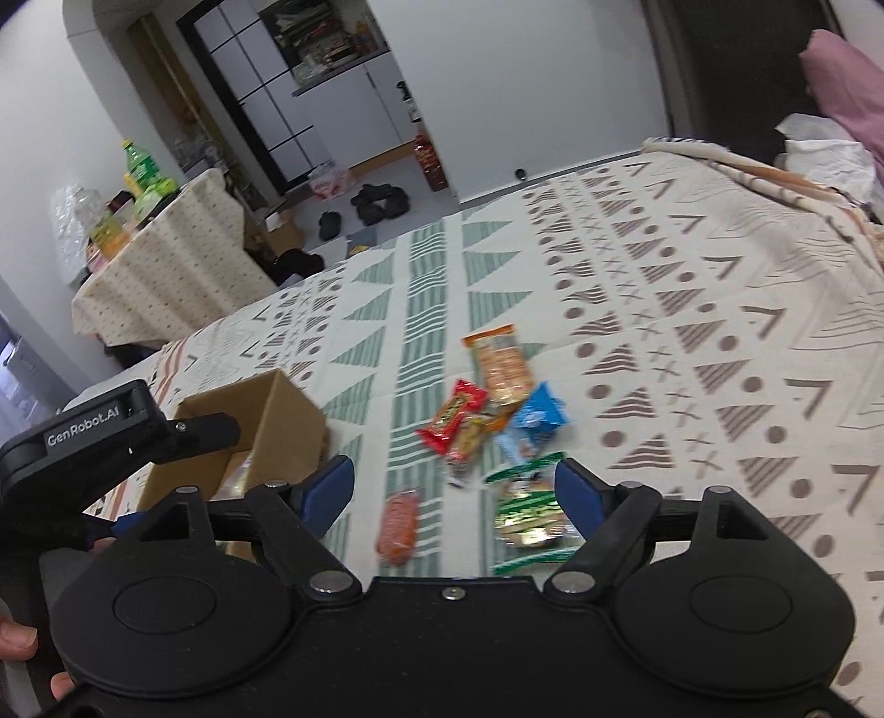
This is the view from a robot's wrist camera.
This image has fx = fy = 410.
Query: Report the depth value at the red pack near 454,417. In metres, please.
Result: 0.340 metres
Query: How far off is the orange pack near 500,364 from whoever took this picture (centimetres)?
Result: 34.9 centimetres
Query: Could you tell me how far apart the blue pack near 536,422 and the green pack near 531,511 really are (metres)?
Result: 0.065 metres
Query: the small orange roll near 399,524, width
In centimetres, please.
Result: 2.9 centimetres
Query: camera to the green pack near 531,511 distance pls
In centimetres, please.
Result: 25.2 centimetres
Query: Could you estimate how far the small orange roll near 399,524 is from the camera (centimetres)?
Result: 28.9 centimetres
